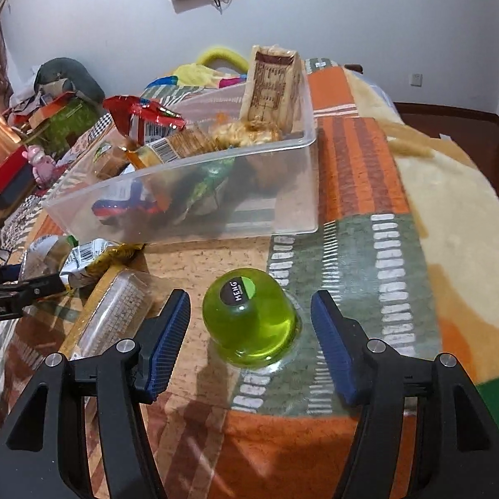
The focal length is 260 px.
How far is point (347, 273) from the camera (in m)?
0.138
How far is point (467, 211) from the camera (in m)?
0.141
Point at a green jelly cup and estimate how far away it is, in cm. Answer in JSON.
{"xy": [248, 320], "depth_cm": 10.8}
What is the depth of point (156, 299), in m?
0.165
